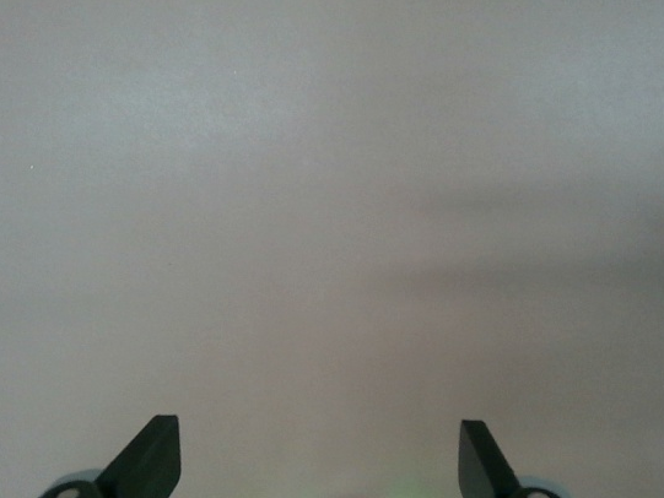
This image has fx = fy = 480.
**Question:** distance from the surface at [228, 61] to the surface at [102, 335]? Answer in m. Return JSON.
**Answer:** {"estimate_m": 0.400}

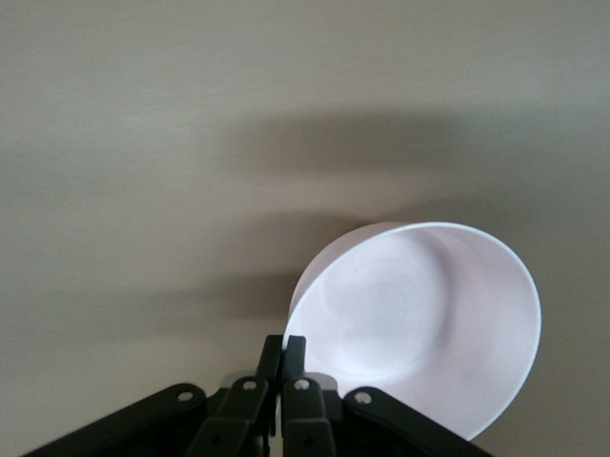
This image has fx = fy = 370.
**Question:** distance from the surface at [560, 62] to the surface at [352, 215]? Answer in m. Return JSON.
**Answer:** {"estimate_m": 0.134}

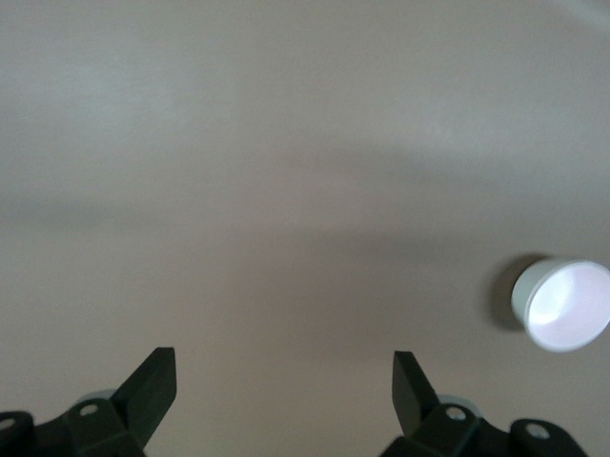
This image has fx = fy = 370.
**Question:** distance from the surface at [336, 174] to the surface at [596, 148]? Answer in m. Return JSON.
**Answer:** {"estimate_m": 0.334}

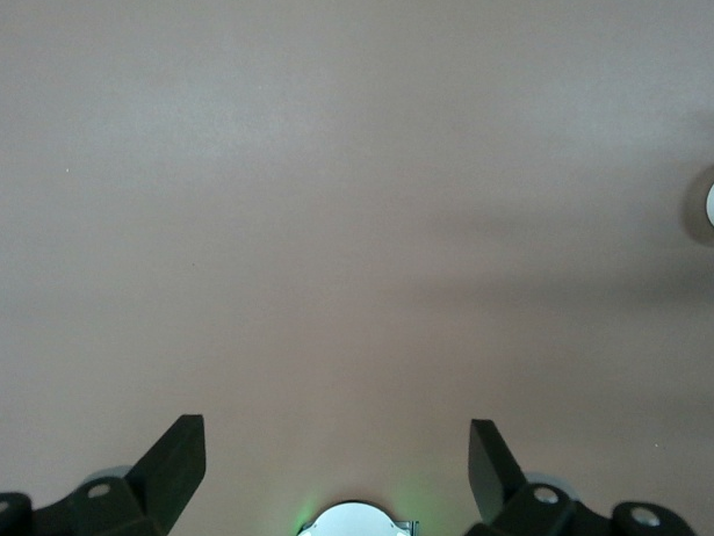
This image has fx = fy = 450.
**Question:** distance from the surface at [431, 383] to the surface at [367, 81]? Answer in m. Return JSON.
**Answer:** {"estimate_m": 0.435}

